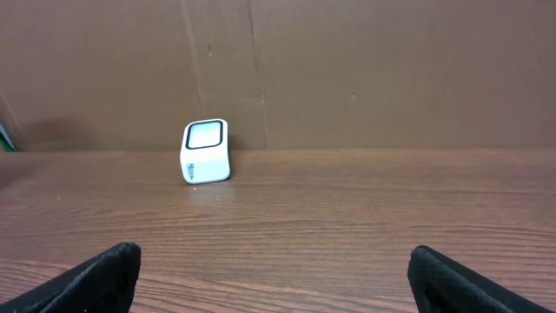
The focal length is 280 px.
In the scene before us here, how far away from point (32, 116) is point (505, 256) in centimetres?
108.9

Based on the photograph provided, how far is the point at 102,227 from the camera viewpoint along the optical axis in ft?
1.455

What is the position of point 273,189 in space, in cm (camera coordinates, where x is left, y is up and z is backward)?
(0.4, -5.9, -49.7)

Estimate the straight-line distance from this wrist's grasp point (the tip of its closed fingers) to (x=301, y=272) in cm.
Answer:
25.0

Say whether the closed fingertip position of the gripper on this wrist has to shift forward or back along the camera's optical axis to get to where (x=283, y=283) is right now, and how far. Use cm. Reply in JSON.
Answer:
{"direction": "forward", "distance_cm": 21.7}

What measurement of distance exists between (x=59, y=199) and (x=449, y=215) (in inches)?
26.61

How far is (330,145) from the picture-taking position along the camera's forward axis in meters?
0.630

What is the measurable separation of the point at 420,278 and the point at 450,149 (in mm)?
570

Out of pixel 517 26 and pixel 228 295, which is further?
pixel 517 26

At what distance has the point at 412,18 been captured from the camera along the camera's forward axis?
1.618 feet

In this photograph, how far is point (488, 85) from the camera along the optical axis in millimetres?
511

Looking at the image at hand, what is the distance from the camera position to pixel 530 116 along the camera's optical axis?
51.6cm

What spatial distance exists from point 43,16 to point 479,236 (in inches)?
37.35

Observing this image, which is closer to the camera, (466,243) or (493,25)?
(466,243)

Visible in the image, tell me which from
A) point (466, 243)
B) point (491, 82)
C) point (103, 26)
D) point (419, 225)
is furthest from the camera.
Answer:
point (103, 26)

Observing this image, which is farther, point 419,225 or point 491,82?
point 491,82

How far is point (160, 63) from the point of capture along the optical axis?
63.6 centimetres

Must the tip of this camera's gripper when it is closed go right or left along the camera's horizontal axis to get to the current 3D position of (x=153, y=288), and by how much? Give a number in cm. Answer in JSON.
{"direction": "left", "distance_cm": 14.1}

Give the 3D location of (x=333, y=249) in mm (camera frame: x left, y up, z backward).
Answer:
(-72, -117, -350)

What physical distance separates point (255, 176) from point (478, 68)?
1.480 ft

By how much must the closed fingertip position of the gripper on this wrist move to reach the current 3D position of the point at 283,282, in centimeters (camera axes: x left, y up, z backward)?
(-0.9, -10.6, -21.7)

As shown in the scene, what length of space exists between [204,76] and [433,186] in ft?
1.647

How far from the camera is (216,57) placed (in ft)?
1.975

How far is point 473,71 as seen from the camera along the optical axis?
50.7 centimetres

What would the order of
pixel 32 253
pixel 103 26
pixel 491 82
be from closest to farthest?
1. pixel 32 253
2. pixel 491 82
3. pixel 103 26

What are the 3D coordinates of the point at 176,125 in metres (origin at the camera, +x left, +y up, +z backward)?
(0.245, 0.074, -0.698)

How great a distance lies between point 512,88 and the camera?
503 millimetres
